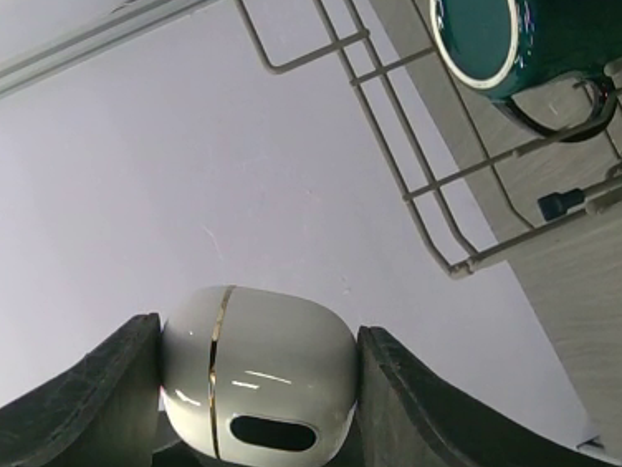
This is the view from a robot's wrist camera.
- Next, the distance between the surface at (101, 25) and the surface at (604, 413). In cm, please. Format: JSON
- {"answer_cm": 74.5}
- How far is the surface at (248, 380) from me, looking through this camera? In cm, please. Format: JSON
- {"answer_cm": 13.2}
- Tell me how far into the scene the surface at (15, 436) sits, measured from the camera. In cm, please. Format: JSON
- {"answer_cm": 7.7}
- Distance from camera to the surface at (338, 399): does it exceed 20 cm? Format: JSON
- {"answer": false}
- Who's closer to the camera, the surface at (604, 413) or the surface at (101, 25)? Format: JSON
- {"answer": "surface at (604, 413)"}
- Say the depth of the surface at (91, 40). In cm, please. Format: JSON
- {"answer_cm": 82.6}
- what is distance of the surface at (483, 297) to the camera
In cm, please. Format: JSON
- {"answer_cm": 80.4}
- distance from the surface at (91, 40) to the surface at (248, 380)? In cm, please. Format: JSON
- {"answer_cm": 79.4}
